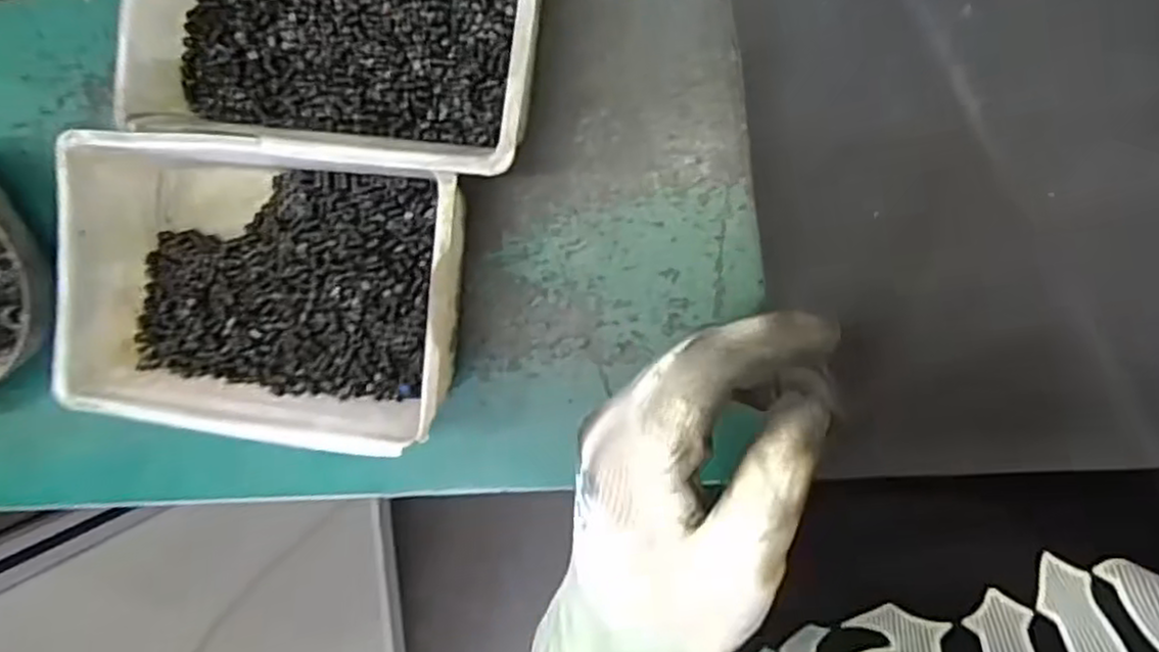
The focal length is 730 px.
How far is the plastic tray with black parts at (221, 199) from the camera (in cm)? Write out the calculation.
Edge pixels: (57, 294), (460, 294)
Actual span ≈ 20.3 cm
Span in the image = 460 − 57 = 403 px
Distance from the camera = focal length × actual span / span in the image = 730 × 20.3 / 403 = 36.8 cm
